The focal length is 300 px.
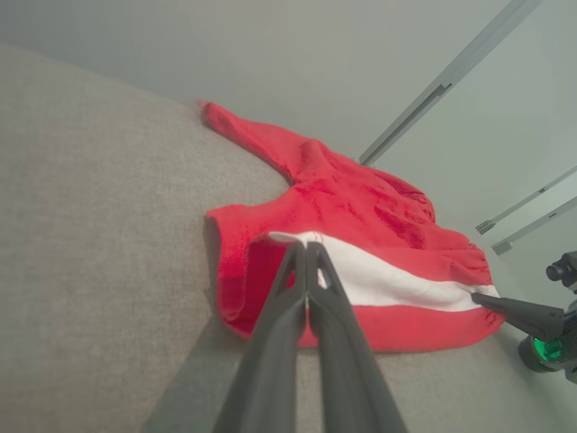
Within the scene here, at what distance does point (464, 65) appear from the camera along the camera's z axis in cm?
60.4

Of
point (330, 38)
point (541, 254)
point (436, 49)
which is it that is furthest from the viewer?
point (541, 254)

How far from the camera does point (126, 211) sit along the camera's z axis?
169 millimetres

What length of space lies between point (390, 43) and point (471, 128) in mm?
415

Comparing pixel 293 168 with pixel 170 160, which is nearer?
pixel 170 160

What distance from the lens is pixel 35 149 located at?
163mm

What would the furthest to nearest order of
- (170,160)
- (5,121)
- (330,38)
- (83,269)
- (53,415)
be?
1. (330,38)
2. (170,160)
3. (5,121)
4. (83,269)
5. (53,415)

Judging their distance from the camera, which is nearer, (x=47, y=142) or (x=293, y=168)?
(x=47, y=142)

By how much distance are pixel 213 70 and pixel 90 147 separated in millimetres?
358

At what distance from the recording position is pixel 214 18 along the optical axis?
0.423 metres

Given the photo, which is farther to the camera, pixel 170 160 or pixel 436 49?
pixel 436 49

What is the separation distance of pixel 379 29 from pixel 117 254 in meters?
0.542

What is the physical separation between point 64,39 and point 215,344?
0.475 meters

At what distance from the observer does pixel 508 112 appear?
759 mm

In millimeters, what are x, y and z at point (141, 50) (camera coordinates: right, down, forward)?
(-215, -243, 435)

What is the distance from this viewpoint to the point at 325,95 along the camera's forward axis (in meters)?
0.578

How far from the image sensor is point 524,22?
547 millimetres

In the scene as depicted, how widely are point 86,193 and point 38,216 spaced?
1.04 inches

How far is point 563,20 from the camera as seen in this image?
0.557 m

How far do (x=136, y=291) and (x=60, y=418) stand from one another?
0.176ft

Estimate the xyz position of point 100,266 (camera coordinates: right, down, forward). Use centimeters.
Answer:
(-8.8, 2.3, 14.3)

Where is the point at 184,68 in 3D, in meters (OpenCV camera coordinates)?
(-0.164, -0.235, 0.471)

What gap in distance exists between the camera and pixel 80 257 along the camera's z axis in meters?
0.141
